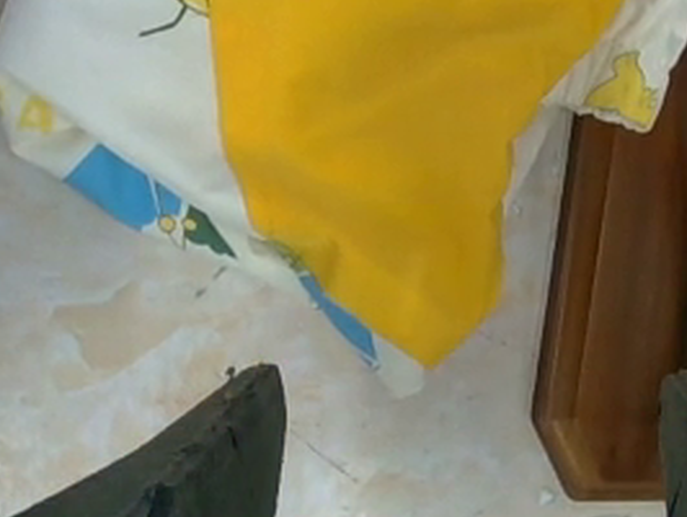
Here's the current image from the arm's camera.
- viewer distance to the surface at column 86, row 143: 33.0cm
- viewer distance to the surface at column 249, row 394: 13.7cm
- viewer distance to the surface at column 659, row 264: 42.7cm
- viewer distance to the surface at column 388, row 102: 34.3cm
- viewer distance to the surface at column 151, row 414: 37.4cm
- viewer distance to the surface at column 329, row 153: 34.0cm
